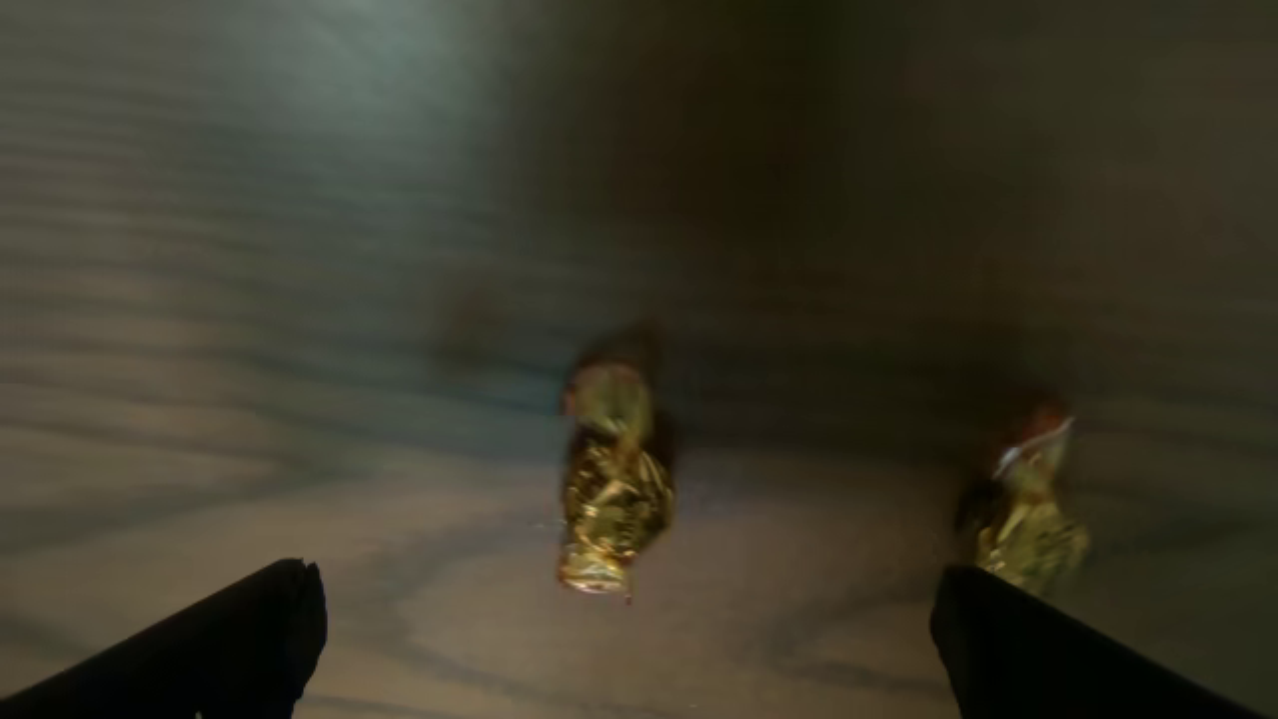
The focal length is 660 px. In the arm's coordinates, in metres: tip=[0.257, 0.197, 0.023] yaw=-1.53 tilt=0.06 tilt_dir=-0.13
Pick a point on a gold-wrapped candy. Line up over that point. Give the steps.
Gold-wrapped candy: pixel (620, 490)
Spot straight below the gripper: (638, 448)
Error right in the image ≈ -0.003 m
Error up in the image ≈ -0.008 m
Image right, in the arm's axes = (cos(yaw), sin(yaw)) = (cos(-1.53), sin(-1.53)) = (0.041, -0.999)
Image up, in the arm's axes = (-sin(yaw), cos(yaw)) = (0.999, 0.041)
Move = error right · image right + error up · image up = -0.003 · (0.041, -0.999) + (-0.008) · (0.999, 0.041) = (-0.008, 0.003) m
New position = tip + move = (0.257, 0.197) + (-0.008, 0.003) = (0.249, 0.200) m
Distance to move = √((-0.008)² + 0.003²) = 0.009 m
Lined up to begin with (within 0.02 m)? 0.009 < 0.02, so yes
